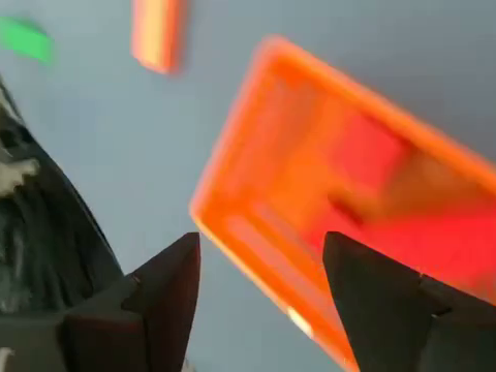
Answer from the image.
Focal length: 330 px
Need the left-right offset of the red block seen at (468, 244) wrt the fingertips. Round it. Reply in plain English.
Roughly 9 cm to the right for the red block seen at (468, 244).
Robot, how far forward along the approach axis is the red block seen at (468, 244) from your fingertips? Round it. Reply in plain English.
3 cm in the pointing direction.
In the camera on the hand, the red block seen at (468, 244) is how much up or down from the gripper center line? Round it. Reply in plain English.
Nudge it 2 cm down.
